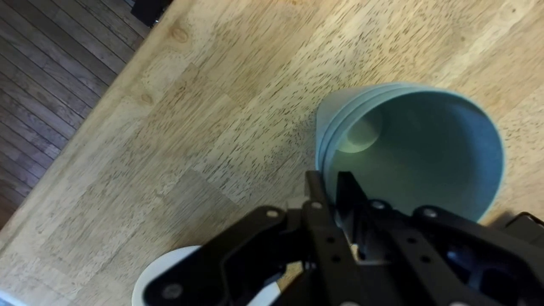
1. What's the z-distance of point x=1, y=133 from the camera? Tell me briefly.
The range from the camera to point x=1, y=133 is 1.253 metres.
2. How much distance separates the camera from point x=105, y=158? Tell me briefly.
Looking through the camera, point x=105, y=158 is about 0.317 metres away.
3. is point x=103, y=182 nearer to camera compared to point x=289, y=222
no
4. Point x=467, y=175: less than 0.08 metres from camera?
no
